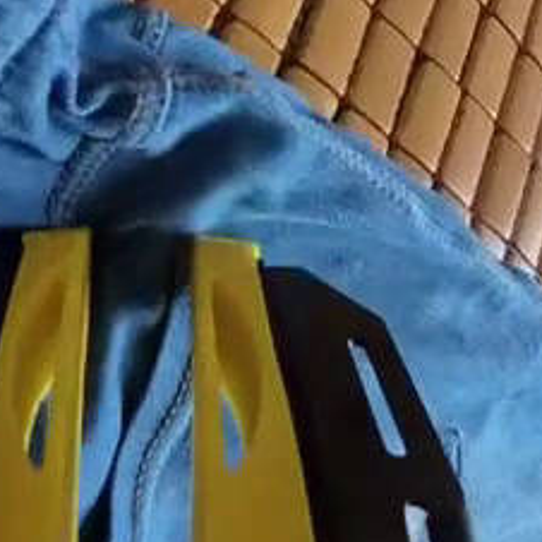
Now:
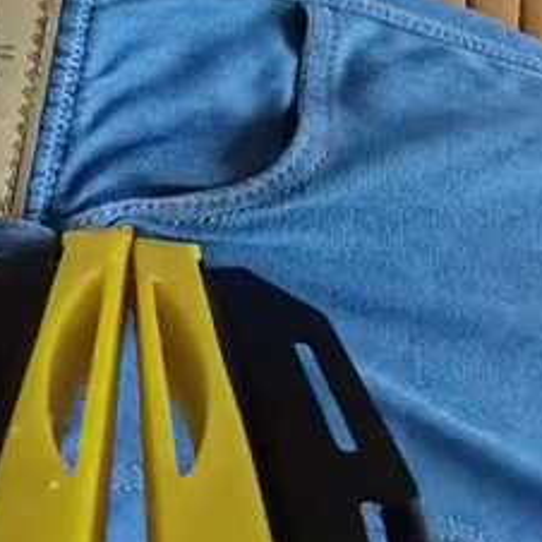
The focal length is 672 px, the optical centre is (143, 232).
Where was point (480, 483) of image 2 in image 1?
hidden
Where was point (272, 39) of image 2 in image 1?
moved
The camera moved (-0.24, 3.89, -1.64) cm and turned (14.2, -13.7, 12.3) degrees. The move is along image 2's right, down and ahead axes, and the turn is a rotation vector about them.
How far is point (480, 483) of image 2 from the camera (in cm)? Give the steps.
Match in image 1: hidden, so can't triangulate
Estimated depth ≈ 17.8 cm
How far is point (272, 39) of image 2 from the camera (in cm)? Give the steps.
Match in image 1: it moved, so can't triangulate
Estimated depth ≈ 19.7 cm
